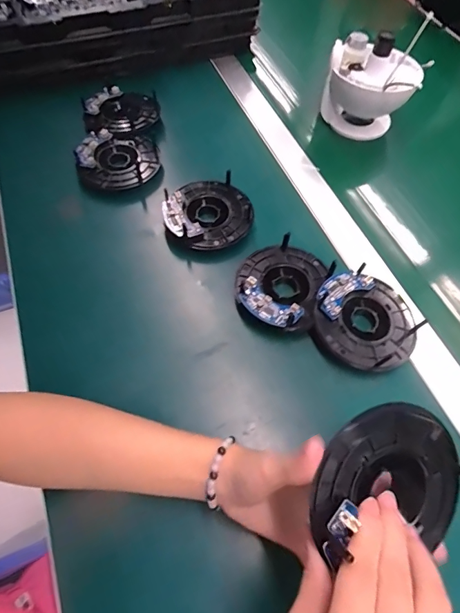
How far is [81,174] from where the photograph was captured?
0.462 meters

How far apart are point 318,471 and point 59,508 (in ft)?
0.711

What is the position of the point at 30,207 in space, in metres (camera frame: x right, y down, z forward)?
(-0.252, -0.125, 0.484)

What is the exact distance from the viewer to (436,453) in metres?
0.232

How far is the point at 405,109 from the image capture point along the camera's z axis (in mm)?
768

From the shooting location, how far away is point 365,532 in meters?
0.198

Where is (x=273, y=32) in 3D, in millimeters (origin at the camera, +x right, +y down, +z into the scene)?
(123, -773, 1080)

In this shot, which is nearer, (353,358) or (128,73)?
(353,358)

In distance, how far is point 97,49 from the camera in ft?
1.797

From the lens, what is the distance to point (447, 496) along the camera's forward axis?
0.774 ft

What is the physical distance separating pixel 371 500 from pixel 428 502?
44 mm

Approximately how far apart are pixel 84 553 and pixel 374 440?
9.84 inches

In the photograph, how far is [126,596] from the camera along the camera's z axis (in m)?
0.309

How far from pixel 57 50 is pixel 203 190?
29.5 centimetres

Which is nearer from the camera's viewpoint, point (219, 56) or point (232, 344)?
point (232, 344)

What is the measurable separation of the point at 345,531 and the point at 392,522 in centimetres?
2.9

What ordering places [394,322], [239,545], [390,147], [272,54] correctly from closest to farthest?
1. [239,545]
2. [394,322]
3. [390,147]
4. [272,54]

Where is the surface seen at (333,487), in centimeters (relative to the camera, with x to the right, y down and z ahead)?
(5.7, 9.9, 20.9)

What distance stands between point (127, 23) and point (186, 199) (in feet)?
0.950

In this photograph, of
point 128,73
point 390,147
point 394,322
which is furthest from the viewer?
point 390,147

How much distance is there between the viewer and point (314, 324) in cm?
36.9

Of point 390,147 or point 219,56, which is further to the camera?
point 390,147

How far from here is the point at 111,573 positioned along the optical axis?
12.22 inches
